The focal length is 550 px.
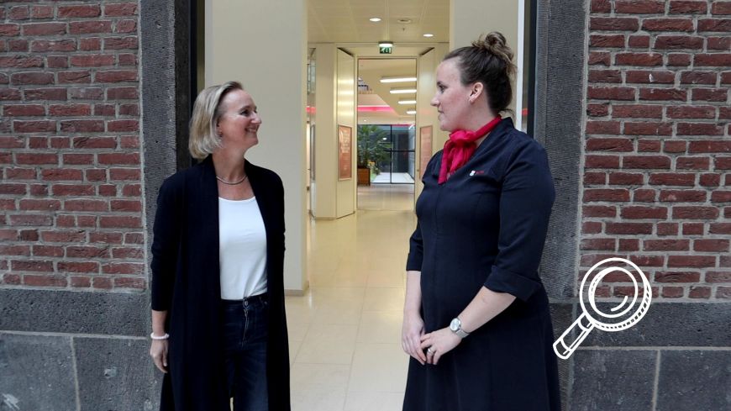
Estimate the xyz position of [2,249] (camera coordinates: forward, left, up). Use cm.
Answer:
(288, 189, -23)

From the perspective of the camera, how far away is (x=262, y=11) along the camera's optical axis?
5621 millimetres

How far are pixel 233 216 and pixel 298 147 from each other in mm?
3804

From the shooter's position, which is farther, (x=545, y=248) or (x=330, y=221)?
(x=330, y=221)

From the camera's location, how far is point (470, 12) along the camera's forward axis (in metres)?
5.89

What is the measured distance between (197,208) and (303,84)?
4.01 m

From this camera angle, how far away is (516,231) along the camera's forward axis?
4.87 feet

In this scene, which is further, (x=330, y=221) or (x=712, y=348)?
(x=330, y=221)

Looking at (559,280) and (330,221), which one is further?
(330,221)

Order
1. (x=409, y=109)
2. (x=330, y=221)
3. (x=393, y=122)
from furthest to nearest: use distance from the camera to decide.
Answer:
(x=393, y=122)
(x=409, y=109)
(x=330, y=221)

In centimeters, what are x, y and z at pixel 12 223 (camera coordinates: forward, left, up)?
(287, 183, -9)

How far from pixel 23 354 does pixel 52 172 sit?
37.7 inches

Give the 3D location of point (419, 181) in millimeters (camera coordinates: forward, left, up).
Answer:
(12148, -1189, 516)

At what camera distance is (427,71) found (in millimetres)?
11672

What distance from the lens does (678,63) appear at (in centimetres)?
259

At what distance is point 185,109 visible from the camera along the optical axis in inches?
113

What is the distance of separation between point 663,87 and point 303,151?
3874 mm

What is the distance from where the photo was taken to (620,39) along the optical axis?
8.50 feet

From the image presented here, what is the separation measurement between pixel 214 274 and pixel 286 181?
3928mm

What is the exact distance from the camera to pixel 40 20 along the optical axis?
2801 mm

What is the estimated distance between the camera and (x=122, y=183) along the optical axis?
2807 millimetres

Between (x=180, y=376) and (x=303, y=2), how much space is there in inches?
179

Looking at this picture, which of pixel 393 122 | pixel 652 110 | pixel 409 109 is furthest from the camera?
pixel 393 122
